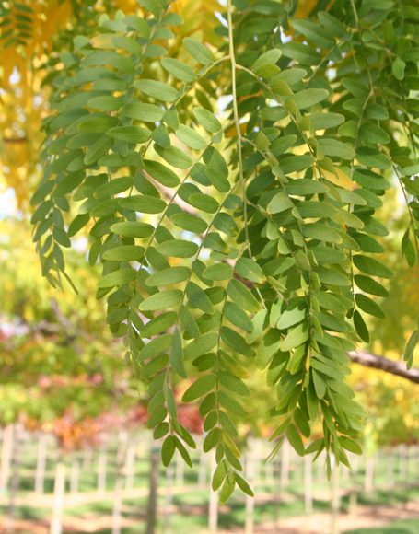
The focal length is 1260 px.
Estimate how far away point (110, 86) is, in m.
0.716
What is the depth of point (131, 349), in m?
0.711
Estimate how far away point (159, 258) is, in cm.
70.9
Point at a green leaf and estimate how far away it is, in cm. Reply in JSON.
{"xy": [177, 355], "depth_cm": 70.6}
